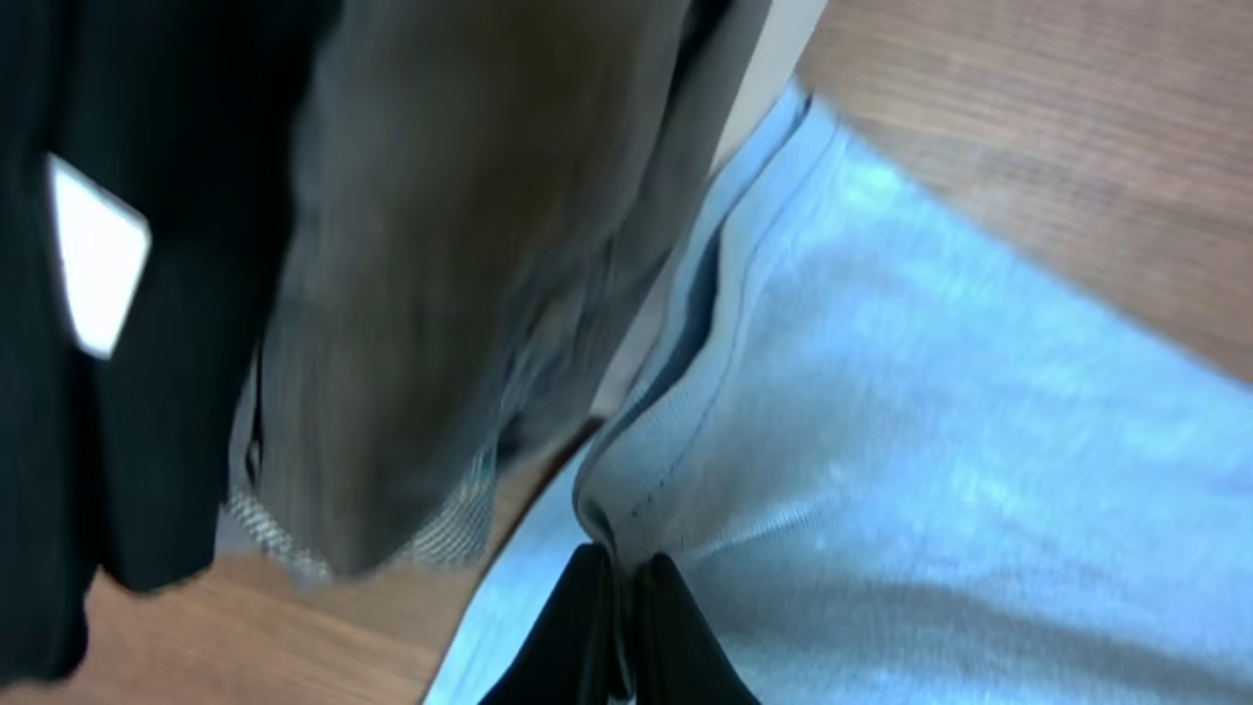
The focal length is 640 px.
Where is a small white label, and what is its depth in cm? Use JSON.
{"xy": [102, 228], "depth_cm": 7.5}
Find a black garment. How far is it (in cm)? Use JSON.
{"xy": [153, 85], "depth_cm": 6.9}
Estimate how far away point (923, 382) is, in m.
0.178
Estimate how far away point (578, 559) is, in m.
0.088
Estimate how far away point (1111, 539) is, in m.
0.181
